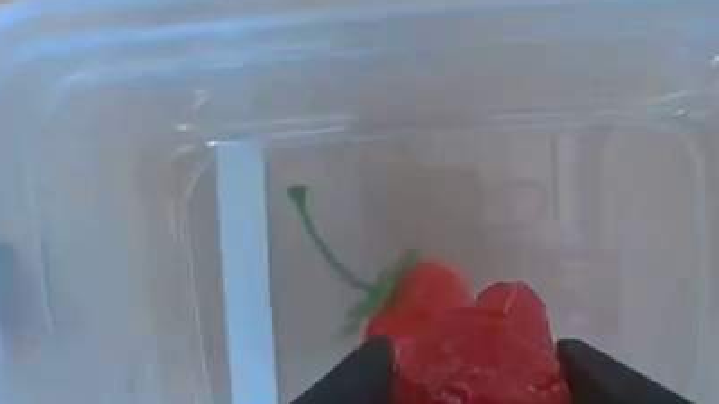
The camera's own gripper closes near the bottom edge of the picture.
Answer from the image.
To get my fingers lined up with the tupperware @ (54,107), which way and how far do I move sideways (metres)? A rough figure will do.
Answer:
left: 0.10
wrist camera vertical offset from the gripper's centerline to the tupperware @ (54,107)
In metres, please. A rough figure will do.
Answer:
up: 0.05
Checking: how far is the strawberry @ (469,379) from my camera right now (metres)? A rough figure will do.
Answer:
0.10
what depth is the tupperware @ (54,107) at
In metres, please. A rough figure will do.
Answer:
0.15
